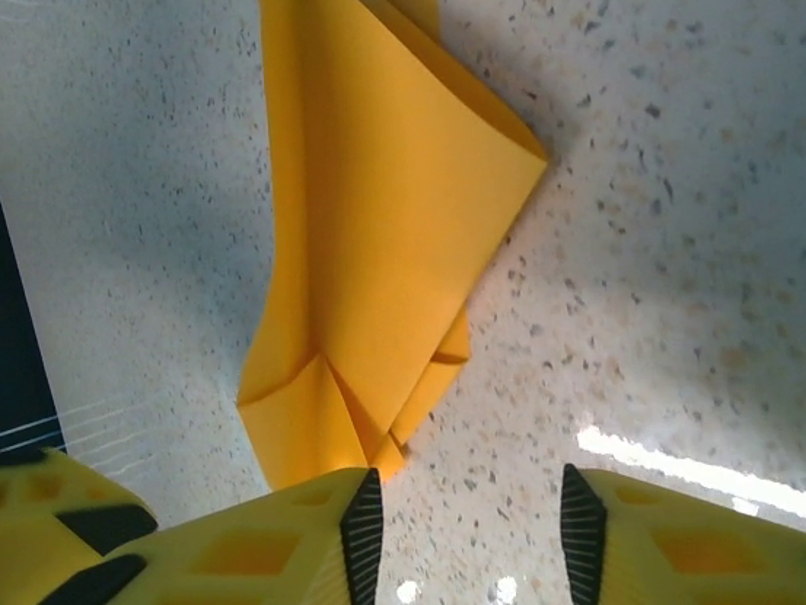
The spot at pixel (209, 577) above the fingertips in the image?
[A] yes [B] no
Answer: B
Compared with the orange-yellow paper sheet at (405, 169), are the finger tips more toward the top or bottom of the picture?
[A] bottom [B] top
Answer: A
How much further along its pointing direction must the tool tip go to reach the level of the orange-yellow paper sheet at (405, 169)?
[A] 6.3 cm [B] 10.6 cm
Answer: A
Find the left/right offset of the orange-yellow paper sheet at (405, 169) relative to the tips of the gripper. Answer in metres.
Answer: Left 0.015 m.
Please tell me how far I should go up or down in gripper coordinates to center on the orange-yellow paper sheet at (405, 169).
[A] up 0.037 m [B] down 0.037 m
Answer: A
